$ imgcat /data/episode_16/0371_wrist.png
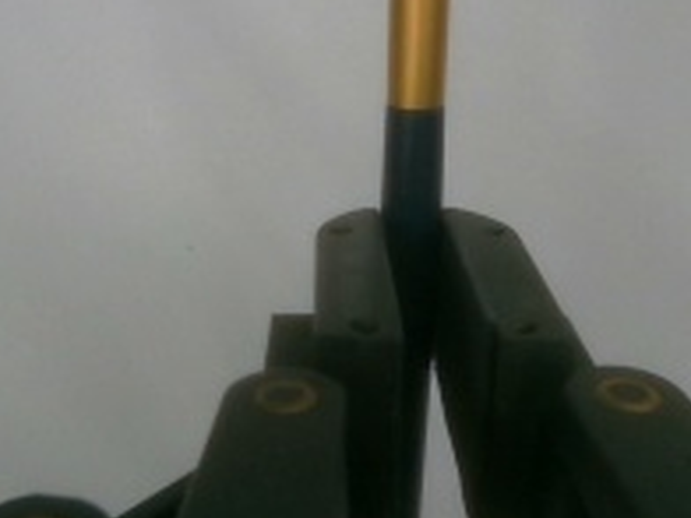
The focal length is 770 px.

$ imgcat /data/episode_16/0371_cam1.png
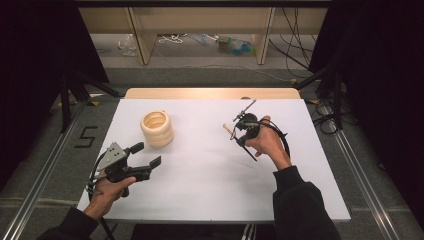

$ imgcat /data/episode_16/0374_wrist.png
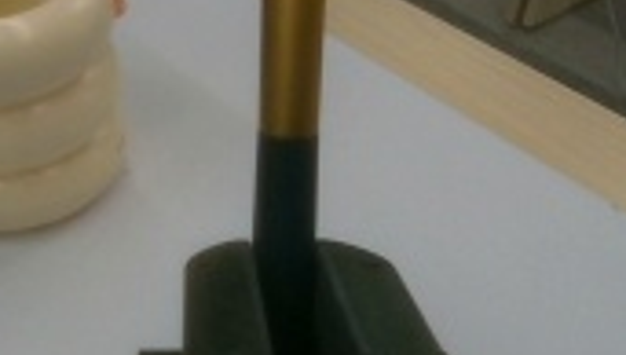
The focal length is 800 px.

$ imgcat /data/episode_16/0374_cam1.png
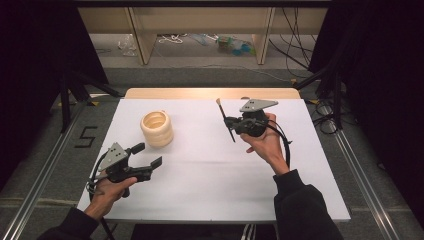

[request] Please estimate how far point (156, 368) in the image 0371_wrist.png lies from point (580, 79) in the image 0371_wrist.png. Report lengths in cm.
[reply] 12.0 centimetres
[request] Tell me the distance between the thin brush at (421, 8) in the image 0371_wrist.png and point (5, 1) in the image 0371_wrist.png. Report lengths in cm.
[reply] 14.1 centimetres
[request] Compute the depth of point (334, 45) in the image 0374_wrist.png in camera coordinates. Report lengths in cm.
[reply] 47.3 centimetres
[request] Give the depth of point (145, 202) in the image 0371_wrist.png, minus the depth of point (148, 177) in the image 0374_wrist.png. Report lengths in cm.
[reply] -19.0 centimetres
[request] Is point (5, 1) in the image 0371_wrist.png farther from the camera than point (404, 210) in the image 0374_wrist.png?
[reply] no
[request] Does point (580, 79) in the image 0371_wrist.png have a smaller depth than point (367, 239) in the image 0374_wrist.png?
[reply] yes
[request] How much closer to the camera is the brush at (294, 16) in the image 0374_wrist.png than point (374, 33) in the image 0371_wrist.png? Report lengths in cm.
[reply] 9.5 centimetres
